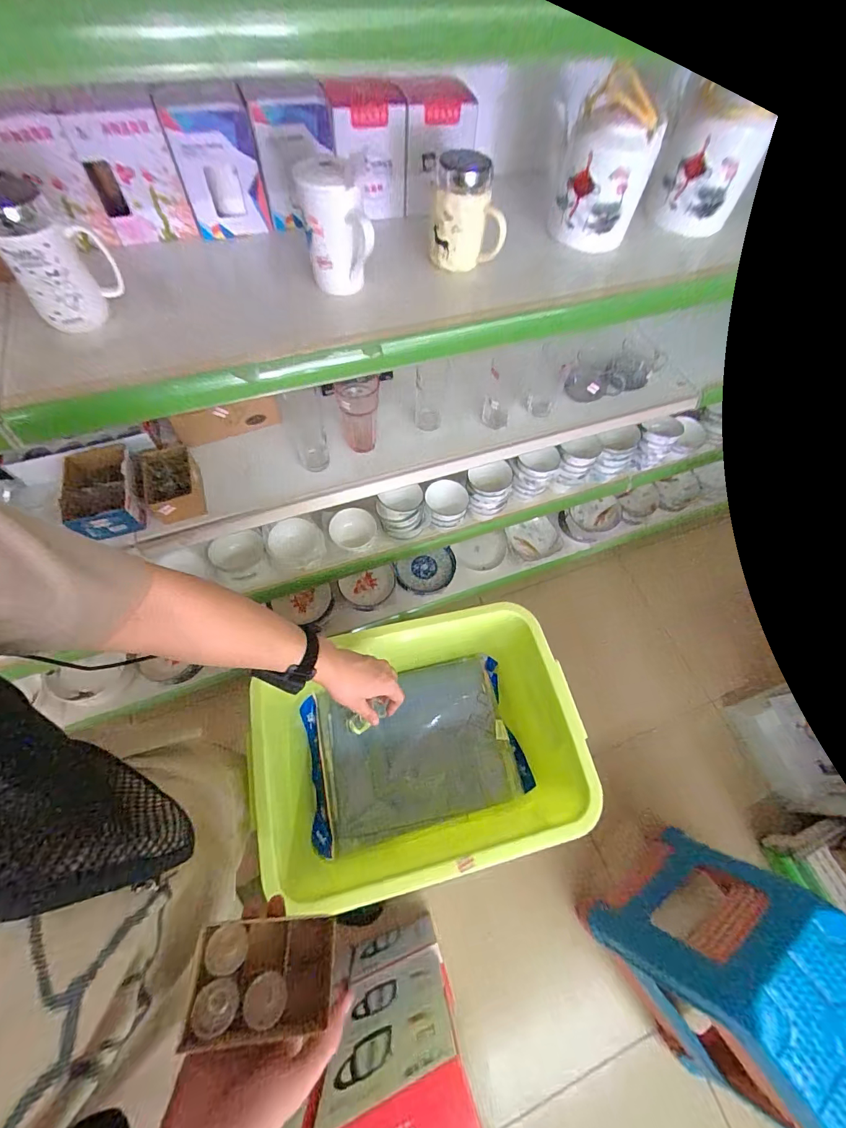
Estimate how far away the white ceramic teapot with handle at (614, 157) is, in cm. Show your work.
Opposite edges: (616, 61), (601, 254)
Real size ≈ 29.3 cm
Size in pixels = √((616 - 601)² + (254 - 61)²) = 194 px
Focal length ≈ 420 px
Depth = focal length · real size / size in pixels = 420 · 29.3 / 194 = 63.4 cm
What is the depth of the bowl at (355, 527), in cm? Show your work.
Opposite edges: (327, 529), (378, 529)
Real size ≈ 12.6 cm
Size in pixels = 378 - 327 = 51 px
Depth = focal length · real size / size in pixels = 420 · 12.6 / 51 = 103.8 cm
